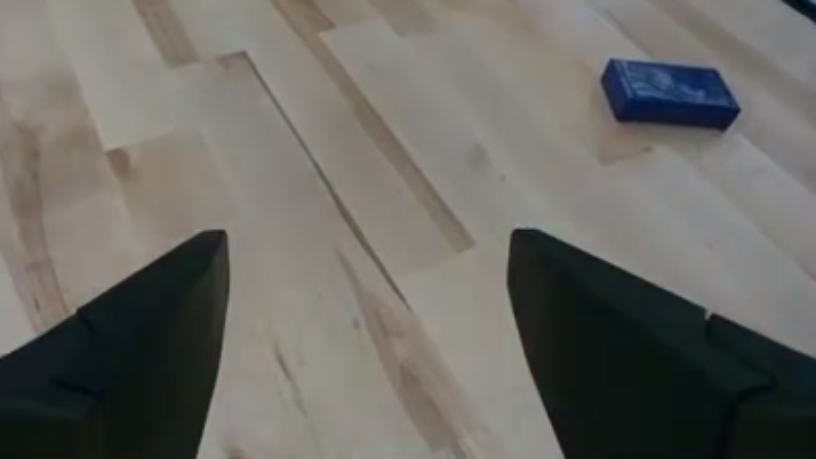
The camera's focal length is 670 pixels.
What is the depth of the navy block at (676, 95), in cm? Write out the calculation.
Physical size ≈ 6.6 cm
Edge pixels: (605, 88), (736, 101)
Size in the image = √((736 - 605)² + (101 - 88)²) = 132 px
Distance = focal length · physical size / size in the image = 670 · 6.6 / 132 = 33.5 cm
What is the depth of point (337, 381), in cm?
24.2
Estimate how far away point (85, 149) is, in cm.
30.5
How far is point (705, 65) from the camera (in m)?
0.39
